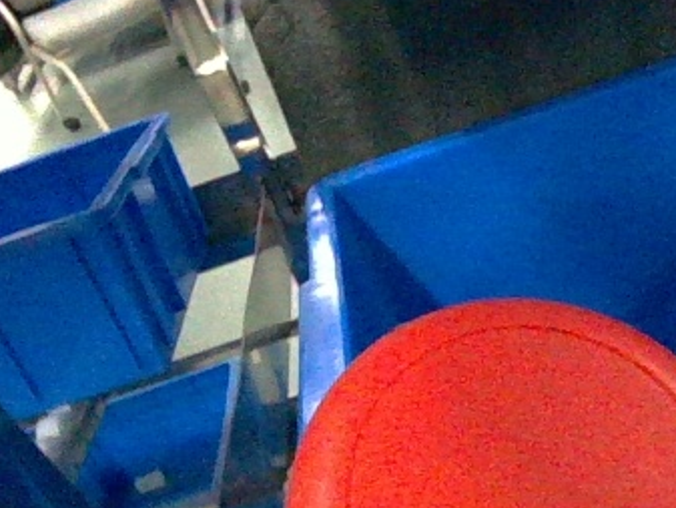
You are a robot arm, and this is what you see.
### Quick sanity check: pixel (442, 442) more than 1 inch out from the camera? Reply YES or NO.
YES.

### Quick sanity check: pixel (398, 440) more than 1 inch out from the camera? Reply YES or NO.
YES.

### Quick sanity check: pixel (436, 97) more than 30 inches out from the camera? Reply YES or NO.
NO.

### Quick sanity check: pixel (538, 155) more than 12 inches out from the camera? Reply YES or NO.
YES.

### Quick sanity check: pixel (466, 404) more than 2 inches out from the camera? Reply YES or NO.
YES.

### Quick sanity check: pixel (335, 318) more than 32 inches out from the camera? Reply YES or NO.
NO.

